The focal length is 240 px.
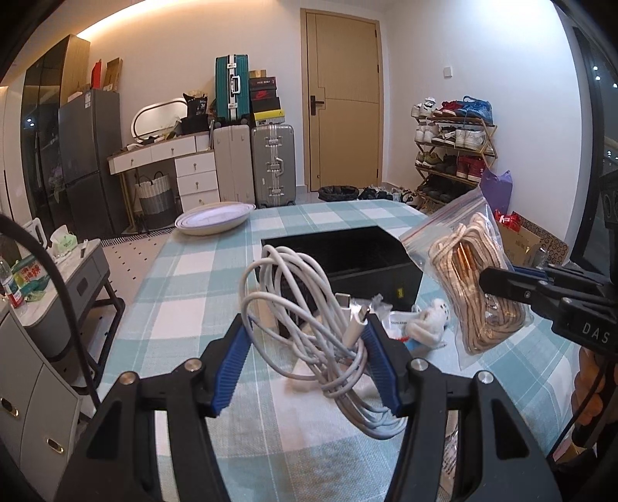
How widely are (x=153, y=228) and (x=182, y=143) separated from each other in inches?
30.52

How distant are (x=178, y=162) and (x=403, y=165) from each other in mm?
2172

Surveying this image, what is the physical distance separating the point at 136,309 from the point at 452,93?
223.9cm

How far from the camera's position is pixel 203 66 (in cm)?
153.9

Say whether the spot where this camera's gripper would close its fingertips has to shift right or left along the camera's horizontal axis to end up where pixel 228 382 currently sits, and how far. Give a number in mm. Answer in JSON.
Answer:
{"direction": "left", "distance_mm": 29}

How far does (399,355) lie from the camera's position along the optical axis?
8.2cm

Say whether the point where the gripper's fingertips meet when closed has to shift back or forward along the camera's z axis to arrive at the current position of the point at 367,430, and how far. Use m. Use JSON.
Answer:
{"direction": "back", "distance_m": 0.037}

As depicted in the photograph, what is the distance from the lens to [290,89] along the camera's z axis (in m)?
1.924

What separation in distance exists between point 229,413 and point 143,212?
2164 mm

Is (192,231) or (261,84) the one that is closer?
(192,231)

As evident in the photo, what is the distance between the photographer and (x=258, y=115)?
1682 mm

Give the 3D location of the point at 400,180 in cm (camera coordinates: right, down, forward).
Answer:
(101.3, -82.8, 235.1)

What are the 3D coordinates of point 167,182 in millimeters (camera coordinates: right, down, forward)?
(-1227, -652, 1741)

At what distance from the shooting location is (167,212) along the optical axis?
70.47 inches

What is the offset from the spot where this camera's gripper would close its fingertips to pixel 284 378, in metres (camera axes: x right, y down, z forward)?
(-0.023, 0.084, 0.080)

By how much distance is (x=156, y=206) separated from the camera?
1.704 meters

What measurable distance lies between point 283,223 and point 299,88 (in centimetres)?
211.9

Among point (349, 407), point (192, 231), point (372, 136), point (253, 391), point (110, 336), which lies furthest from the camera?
point (372, 136)

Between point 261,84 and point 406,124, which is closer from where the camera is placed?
point 261,84

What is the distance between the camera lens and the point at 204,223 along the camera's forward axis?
0.542 metres

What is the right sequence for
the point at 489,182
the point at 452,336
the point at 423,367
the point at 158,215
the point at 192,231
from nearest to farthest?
1. the point at 423,367
2. the point at 452,336
3. the point at 192,231
4. the point at 489,182
5. the point at 158,215

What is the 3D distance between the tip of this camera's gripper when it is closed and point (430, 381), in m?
0.079

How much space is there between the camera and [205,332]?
26.1 centimetres

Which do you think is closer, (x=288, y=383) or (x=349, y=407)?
(x=349, y=407)

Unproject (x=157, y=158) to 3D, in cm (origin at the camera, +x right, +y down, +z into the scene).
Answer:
(-122.1, -80.2, 153.0)

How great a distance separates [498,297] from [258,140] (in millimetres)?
1911

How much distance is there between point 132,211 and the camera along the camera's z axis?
5.915ft
